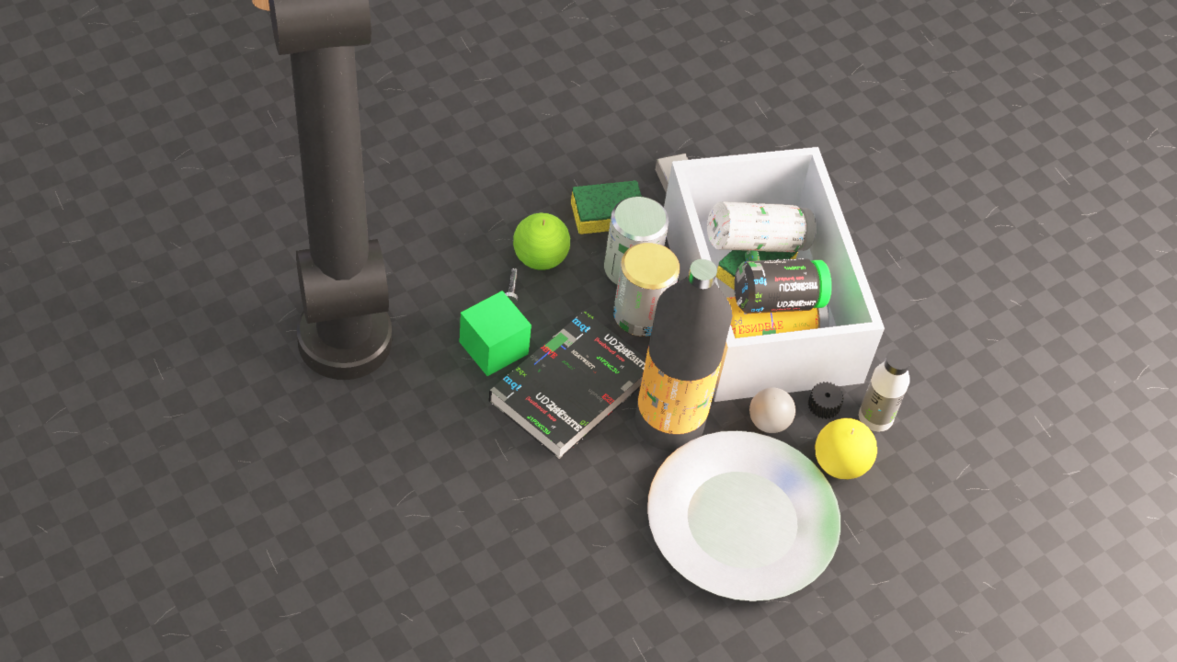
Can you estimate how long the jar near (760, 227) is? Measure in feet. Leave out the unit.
0.5
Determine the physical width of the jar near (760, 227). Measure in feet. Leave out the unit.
0.2
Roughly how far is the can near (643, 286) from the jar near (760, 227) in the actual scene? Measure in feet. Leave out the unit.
0.6
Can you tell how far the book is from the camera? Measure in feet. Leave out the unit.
7.2
